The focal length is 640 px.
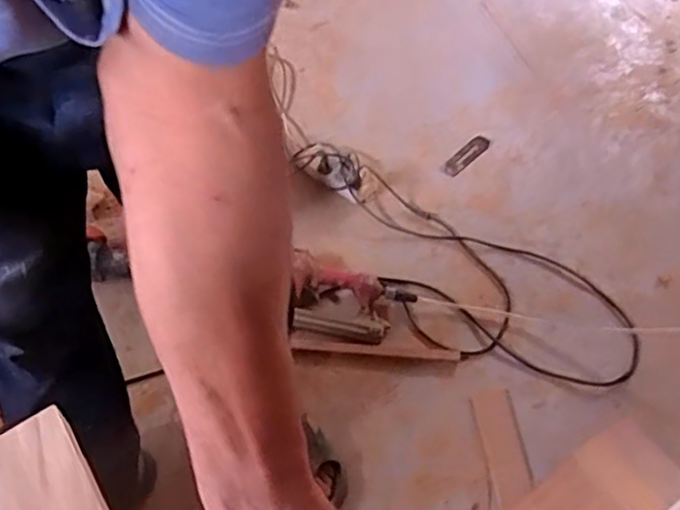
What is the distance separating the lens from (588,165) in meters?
1.594

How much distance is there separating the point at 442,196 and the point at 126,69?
1234mm

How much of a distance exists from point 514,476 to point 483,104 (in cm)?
103.6

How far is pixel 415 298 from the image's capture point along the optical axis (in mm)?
1266

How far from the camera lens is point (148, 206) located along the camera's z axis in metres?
0.326

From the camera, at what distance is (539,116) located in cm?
170.8

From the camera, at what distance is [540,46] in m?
1.992

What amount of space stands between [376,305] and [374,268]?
0.111 m

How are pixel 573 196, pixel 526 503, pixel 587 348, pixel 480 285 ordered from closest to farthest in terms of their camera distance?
pixel 526 503, pixel 587 348, pixel 480 285, pixel 573 196

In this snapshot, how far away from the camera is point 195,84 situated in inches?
11.89

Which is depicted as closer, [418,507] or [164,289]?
[164,289]

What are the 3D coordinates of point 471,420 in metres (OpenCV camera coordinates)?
(0.229, 0.289, 1.109)

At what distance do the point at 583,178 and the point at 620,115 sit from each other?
291 millimetres

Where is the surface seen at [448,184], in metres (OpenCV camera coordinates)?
(0.262, -0.169, 1.530)

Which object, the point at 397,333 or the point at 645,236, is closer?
the point at 397,333

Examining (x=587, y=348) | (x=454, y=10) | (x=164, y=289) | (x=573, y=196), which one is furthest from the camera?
(x=454, y=10)

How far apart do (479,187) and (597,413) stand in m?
0.610

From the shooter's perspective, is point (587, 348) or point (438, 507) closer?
point (438, 507)

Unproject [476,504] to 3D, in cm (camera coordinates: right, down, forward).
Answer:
(21.8, 39.8, 101.2)

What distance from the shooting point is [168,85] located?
0.994 feet

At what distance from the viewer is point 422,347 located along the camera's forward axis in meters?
1.201

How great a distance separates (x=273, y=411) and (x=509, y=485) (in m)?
0.802

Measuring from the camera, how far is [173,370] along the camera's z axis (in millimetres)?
350
